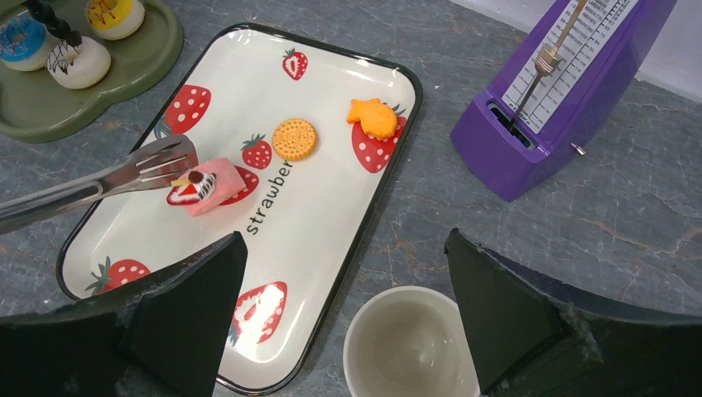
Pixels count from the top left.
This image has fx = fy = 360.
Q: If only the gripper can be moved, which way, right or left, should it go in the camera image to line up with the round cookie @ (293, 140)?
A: left
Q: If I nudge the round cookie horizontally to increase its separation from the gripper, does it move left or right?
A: left
